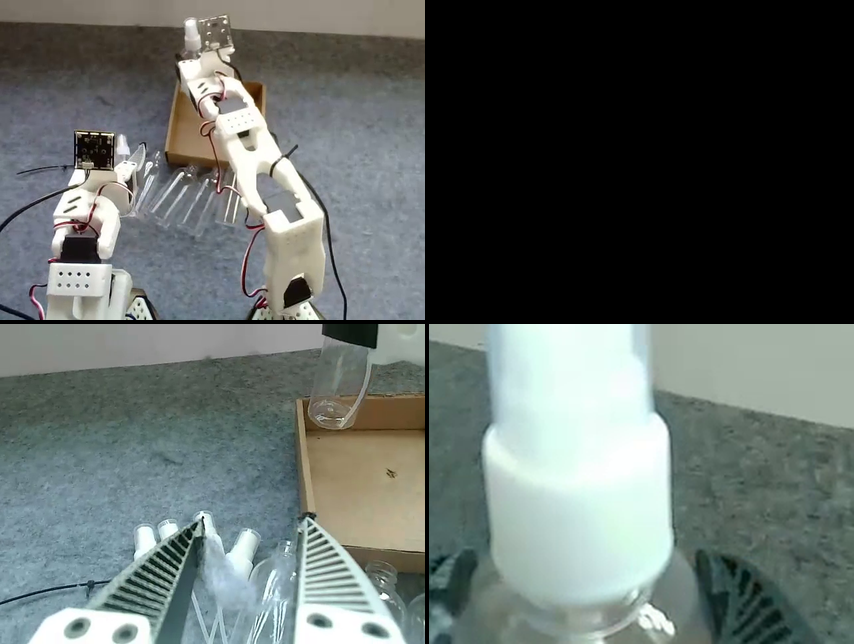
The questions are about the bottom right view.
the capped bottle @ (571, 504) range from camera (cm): 10.1
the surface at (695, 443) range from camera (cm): 30.8
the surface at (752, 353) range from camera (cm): 30.0
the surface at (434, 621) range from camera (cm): 10.3
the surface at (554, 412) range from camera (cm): 9.8
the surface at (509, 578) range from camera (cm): 11.0
